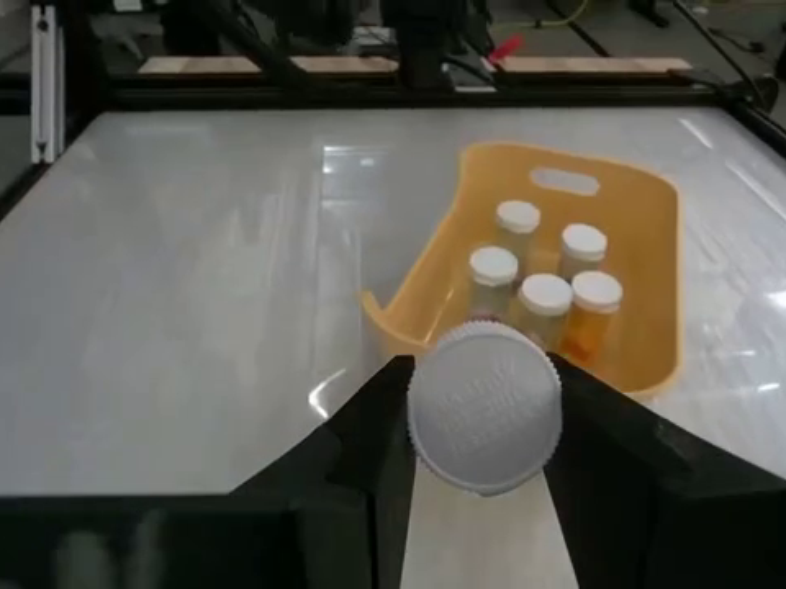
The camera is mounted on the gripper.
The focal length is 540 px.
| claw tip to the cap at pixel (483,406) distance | 1 in |
